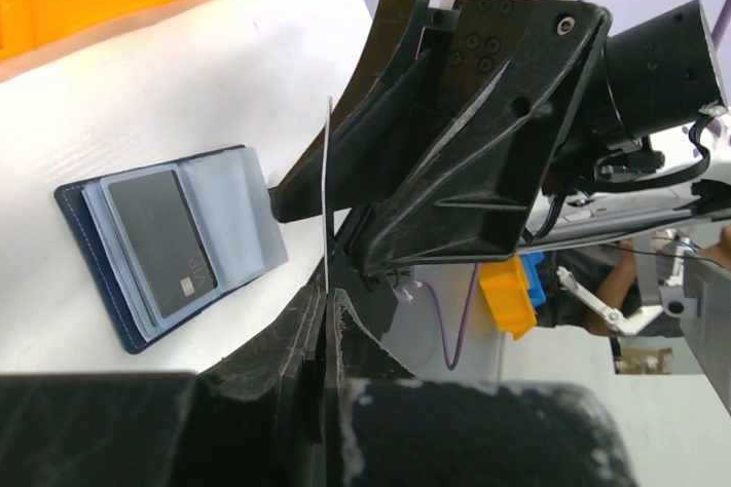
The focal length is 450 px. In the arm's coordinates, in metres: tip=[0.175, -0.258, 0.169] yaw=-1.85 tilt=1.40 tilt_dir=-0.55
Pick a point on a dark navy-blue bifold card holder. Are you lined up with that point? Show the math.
Dark navy-blue bifold card holder: pixel (173, 224)
Going straight down, the gripper lands at: (73, 336)
Offset right in the image ≈ 0.041 m
Offset up in the image ≈ 0.077 m
Image right, in the arm's axes = (cos(yaw), sin(yaw)) = (cos(-1.85), sin(-1.85)) = (-0.276, -0.961)
Image up, in the arm's axes = (-sin(yaw), cos(yaw)) = (0.961, -0.276)
Move = offset right × image right + offset up × image up = 0.041 × (-0.276, -0.961) + 0.077 × (0.961, -0.276) = (0.063, -0.061) m
Goal = tip + move = (0.175, -0.258) + (0.063, -0.061) = (0.238, -0.319) m
Length of the move = √(0.063² + (-0.061)²) = 0.088 m
Lined up (within 0.02 m)? 0.088 ≥ 0.02, so no
